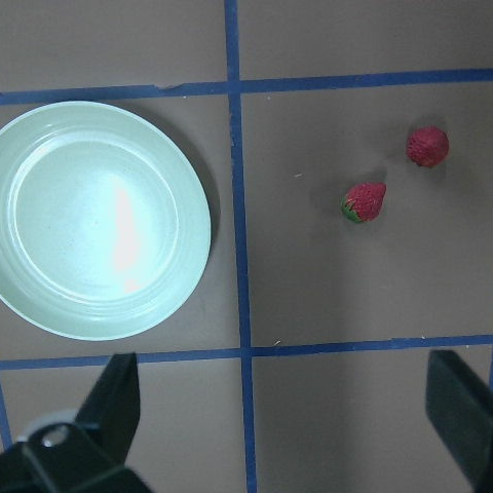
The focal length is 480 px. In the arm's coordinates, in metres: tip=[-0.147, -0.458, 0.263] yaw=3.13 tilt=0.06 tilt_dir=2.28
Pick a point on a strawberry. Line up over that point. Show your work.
Strawberry: at (364, 200)
Spot straight below the gripper: (255, 213)
Error right in the image ≈ 0.087 m
Error up in the image ≈ 0.014 m
Image right, in the arm's axes = (cos(yaw), sin(yaw)) = (cos(3.13), sin(3.13)) = (-1.000, 0.012)
Image up, in the arm's axes = (-sin(yaw), cos(yaw)) = (-0.012, -1.000)
Move = error right · image right + error up · image up = 0.087 · (-1.000, 0.012) + 0.014 · (-0.012, -1.000) = (-0.087, -0.013) m
Goal = tip + move = (-0.147, -0.458) + (-0.087, -0.013) = (-0.234, -0.471) m
Length of the move = √((-0.087)² + (-0.013)²) = 0.088 m
Lined up before moving (within 0.02 m)? 0.088 ≥ 0.02, so no
